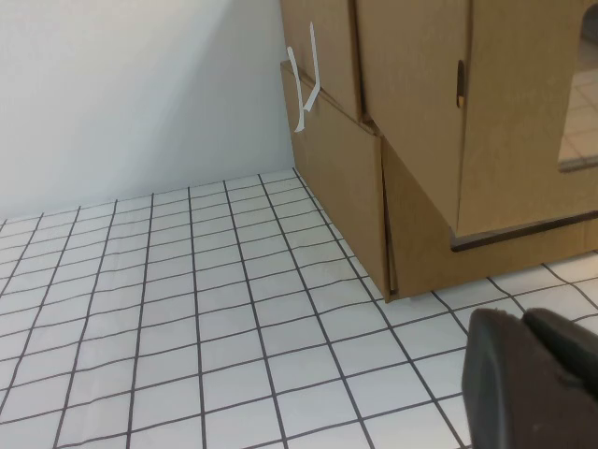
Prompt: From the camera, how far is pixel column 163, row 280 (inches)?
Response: 21.0 in.

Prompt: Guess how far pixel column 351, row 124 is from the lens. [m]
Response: 0.425 m.

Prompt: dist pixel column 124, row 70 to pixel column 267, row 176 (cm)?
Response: 20.9 cm.

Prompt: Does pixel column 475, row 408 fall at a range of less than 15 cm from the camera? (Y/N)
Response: Y.

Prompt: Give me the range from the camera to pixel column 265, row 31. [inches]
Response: 26.1 in.

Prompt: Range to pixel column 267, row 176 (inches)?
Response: 28.8 in.

